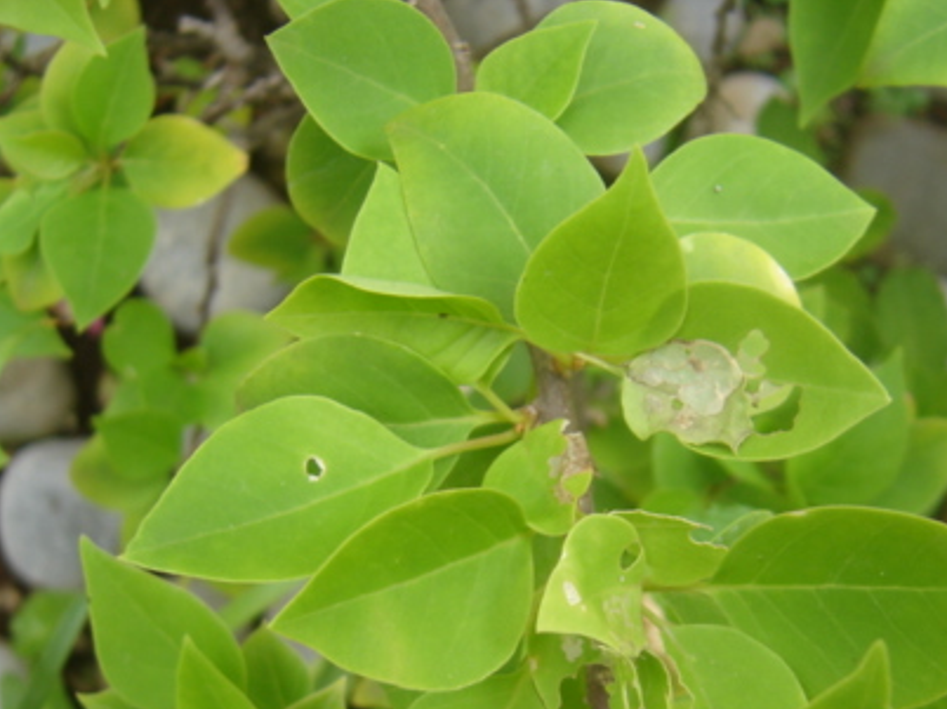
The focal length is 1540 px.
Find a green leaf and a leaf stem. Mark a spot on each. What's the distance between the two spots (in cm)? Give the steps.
Green leaf: pixel (882, 599), depth ≈ 27.2 cm
Leaf stem: pixel (477, 444), depth ≈ 29.4 cm
Gap across the image ≈ 7.8 cm
Depth gap = 29.4 - 27.2 = 2.2 cm
Straight-line distance = sqrt(gap across the image^2 + depth gap^2) = sqrt(7.8^2 + 2.2^2) = 8.1 cm
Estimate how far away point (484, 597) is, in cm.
27.7
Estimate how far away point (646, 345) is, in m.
0.281
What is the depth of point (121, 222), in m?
0.419
